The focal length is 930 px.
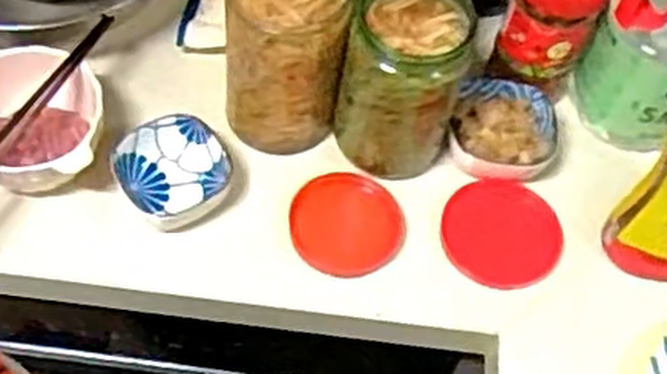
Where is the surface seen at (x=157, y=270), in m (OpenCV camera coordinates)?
(-0.145, 0.069, 0.753)

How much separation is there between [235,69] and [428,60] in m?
0.163

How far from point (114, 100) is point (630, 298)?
1.583ft

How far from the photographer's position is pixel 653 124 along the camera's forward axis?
81.6cm

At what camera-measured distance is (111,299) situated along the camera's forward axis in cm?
76.1

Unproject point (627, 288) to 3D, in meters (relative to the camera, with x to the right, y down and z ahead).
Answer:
(0.237, 0.083, 0.775)

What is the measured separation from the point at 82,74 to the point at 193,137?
0.356 feet

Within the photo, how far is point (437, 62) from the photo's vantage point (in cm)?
69.2

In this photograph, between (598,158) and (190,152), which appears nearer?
(190,152)

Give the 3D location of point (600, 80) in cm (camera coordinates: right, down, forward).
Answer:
(22.8, -9.2, 81.7)

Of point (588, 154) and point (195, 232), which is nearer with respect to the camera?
point (195, 232)

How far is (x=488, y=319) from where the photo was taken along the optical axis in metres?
0.755

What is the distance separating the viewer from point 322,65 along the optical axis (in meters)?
0.740

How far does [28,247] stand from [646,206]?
0.488 m

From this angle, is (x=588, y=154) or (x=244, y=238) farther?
(x=588, y=154)

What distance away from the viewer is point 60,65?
2.437 ft

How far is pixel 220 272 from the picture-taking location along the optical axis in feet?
2.481

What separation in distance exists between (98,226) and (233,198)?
0.116 meters

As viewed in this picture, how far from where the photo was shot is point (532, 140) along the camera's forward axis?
2.661ft

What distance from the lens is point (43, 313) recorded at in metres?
0.872

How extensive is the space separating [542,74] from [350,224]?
218mm
